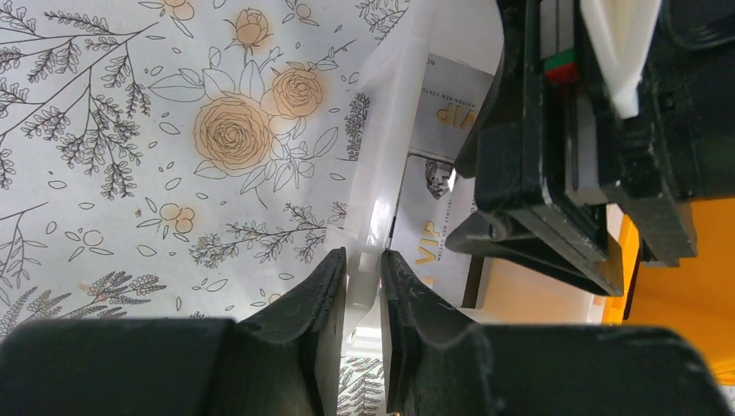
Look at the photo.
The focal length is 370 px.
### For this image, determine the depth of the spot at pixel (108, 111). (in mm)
That's 179 mm.

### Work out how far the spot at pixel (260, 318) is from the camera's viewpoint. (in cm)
The spot at pixel (260, 318) sits about 7.8 cm away.

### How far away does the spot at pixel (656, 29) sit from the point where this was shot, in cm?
Its depth is about 9.1 cm.

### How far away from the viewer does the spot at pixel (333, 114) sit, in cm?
Close to 20.9 cm.

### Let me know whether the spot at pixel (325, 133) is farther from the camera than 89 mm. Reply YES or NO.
YES.

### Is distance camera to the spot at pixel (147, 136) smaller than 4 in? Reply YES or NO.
NO.

